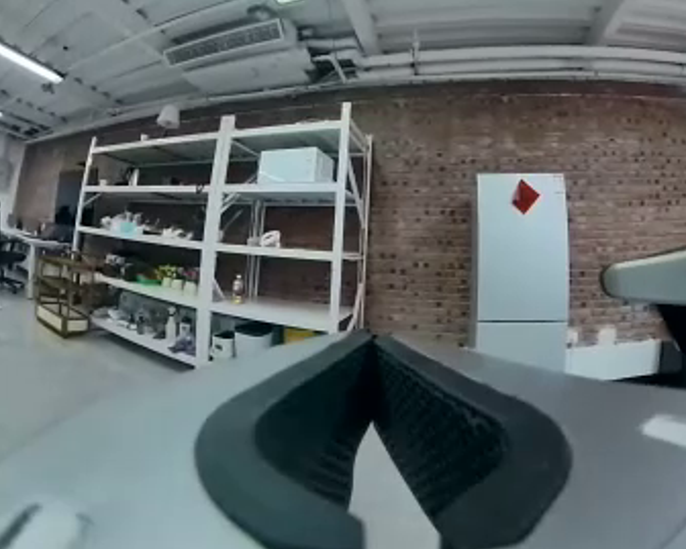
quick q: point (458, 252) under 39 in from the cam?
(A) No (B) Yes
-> A
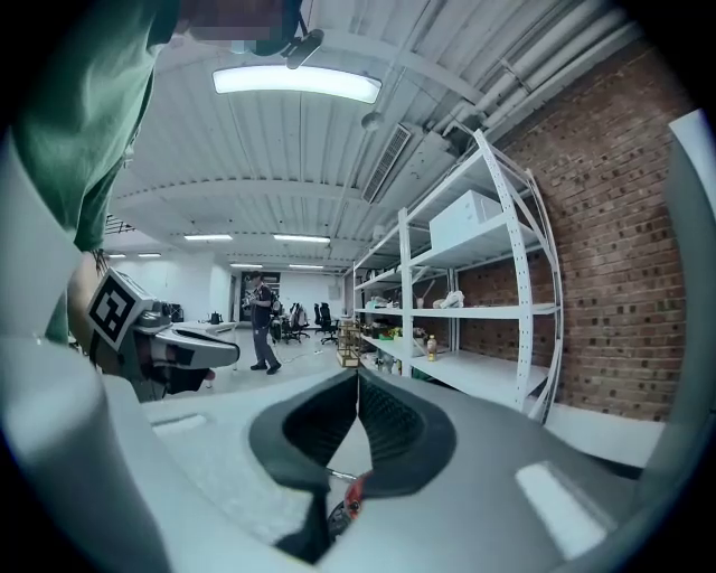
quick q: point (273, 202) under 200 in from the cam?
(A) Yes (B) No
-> A
